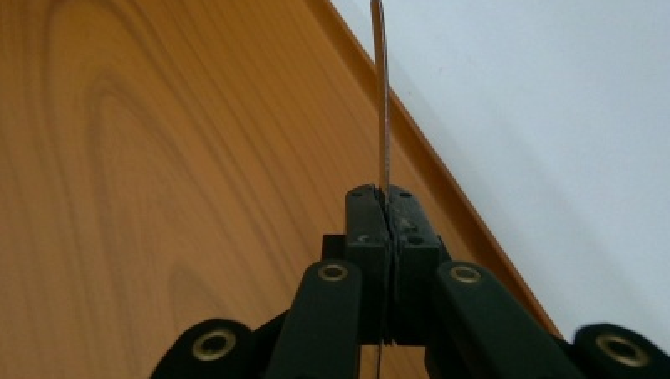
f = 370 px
Of point 332,280 and point 627,7, the lower depth value goes to point 332,280.
The image puts point 314,175 at a depth of 16 centimeters.
Measured from the camera, point 268,86 is 18 centimeters away.
Looking at point 185,168 and point 153,9, what sits nearer the lens is point 185,168.
Judging by eye, point 44,197 is 16 centimeters from the camera.
